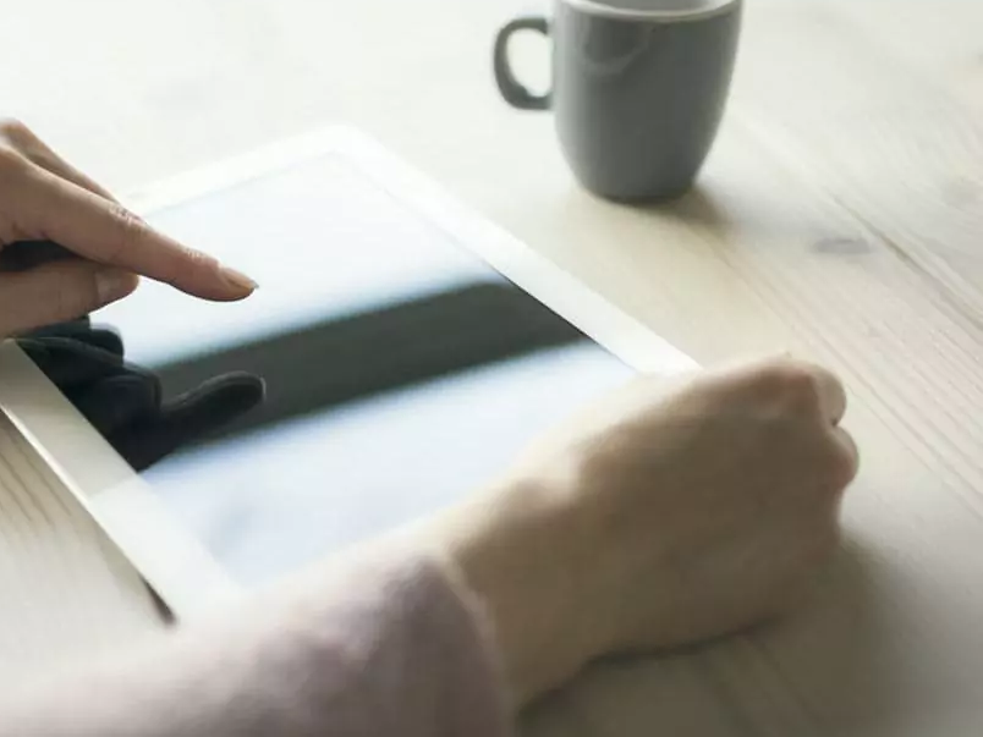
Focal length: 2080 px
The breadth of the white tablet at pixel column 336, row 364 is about 0.195 meters.
